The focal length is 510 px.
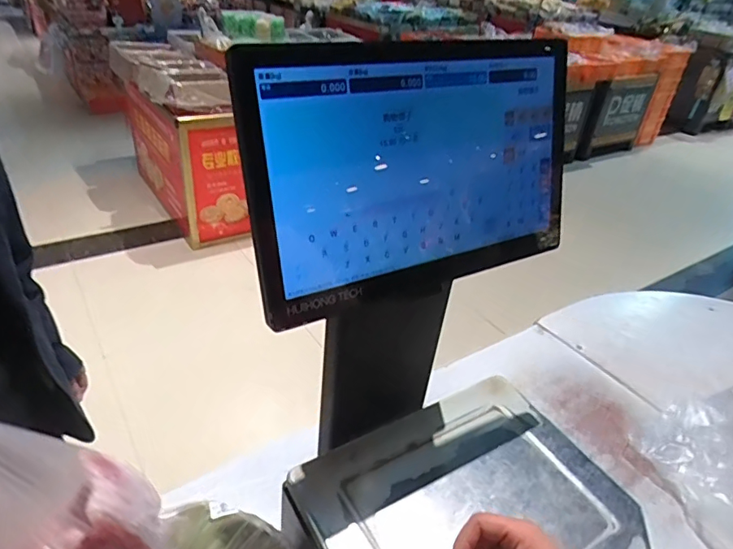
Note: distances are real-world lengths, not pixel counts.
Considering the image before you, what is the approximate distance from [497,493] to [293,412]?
53.39 inches

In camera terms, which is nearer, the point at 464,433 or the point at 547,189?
the point at 547,189

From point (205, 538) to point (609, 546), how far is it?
0.43 meters

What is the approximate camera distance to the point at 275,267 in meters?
0.44

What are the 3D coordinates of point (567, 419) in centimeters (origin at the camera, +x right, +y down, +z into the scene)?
(34.9, 25.1, 88.0)

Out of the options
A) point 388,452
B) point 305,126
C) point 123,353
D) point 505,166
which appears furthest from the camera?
point 123,353

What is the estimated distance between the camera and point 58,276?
87.39 inches

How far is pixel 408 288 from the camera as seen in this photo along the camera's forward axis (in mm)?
565

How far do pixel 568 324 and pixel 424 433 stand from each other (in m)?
0.57

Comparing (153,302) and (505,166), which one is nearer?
(505,166)

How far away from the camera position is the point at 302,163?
43.2cm

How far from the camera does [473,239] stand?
21.59 inches

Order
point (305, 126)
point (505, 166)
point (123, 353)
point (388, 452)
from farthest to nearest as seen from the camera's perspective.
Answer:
point (123, 353), point (388, 452), point (505, 166), point (305, 126)

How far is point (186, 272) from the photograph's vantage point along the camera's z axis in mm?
2469

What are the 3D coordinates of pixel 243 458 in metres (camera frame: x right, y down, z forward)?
(-0.446, 0.667, 1.839)

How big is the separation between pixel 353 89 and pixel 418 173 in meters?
0.11

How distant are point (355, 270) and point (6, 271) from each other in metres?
0.51

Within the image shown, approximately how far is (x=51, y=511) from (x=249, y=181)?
0.884ft

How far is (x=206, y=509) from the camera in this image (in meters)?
0.57

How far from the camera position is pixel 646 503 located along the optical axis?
0.77m

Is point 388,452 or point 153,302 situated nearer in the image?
point 388,452

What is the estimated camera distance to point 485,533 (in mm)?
421

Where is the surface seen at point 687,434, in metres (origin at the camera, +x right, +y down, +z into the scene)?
(0.502, 0.251, 0.793)
